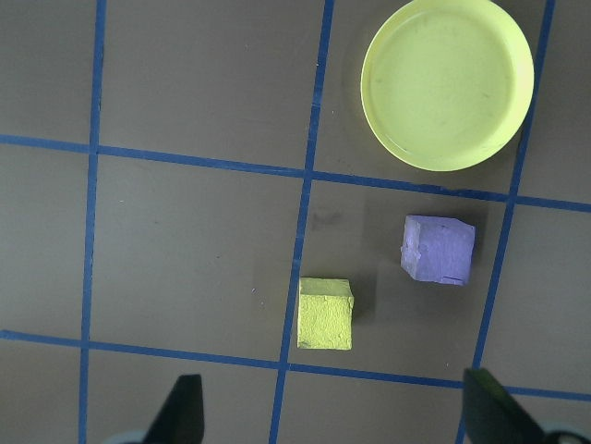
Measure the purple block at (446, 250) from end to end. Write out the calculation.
Actual size ≈ 7.4 cm
Edges: (403, 245), (471, 253)
Apparent size = √((471 − 403)² + (253 − 245)²) = 68 px
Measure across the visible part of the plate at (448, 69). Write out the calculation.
Actual size ≈ 18.4 cm
Edges: (360, 85), (532, 85)
Apparent size = 532 − 360 = 172 px
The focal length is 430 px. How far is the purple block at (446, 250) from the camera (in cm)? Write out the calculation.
Depth = focal length × actual size ÷ apparent size = 430 × 7.4 ÷ 68 = 46.8 cm
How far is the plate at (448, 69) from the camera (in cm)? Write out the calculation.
Depth = focal length × actual size ÷ apparent size = 430 × 18.4 ÷ 172 = 46.0 cm
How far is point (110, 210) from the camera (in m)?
0.496
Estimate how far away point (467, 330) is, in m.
0.525
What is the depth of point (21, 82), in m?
0.469
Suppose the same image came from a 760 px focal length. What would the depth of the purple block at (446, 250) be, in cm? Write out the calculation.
Depth = focal length × actual size ÷ apparent size = 760 × 7.4 ÷ 68 = 82.7 cm
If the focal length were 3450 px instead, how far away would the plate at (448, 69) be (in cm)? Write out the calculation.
Depth = focal length × actual size ÷ apparent size = 3450 × 18.4 ÷ 172 = 369.1 cm
